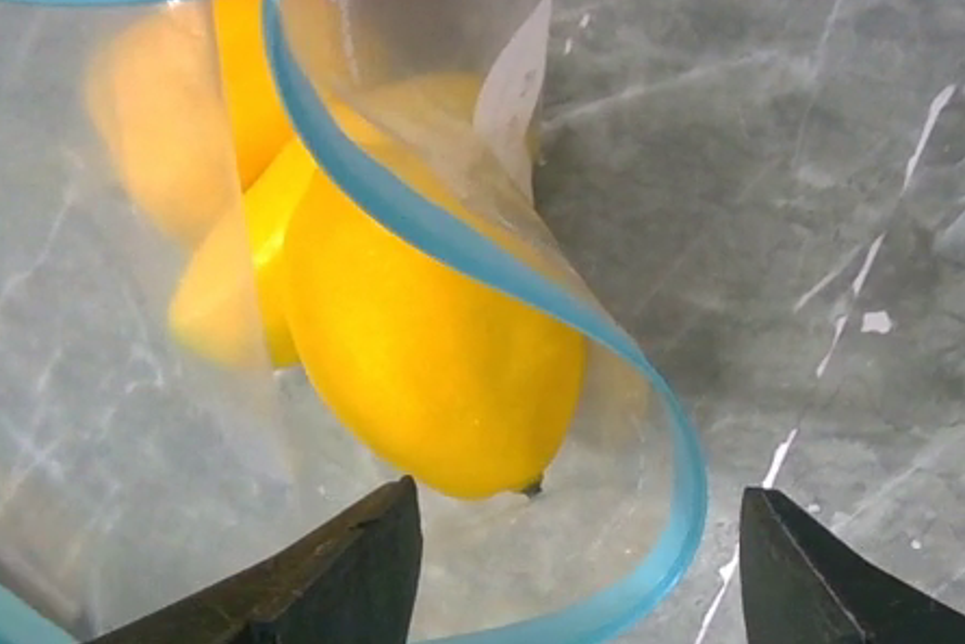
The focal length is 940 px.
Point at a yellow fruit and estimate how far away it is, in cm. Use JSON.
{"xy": [443, 369], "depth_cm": 19.4}
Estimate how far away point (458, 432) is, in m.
0.199
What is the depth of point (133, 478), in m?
0.395
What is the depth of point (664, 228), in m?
0.277
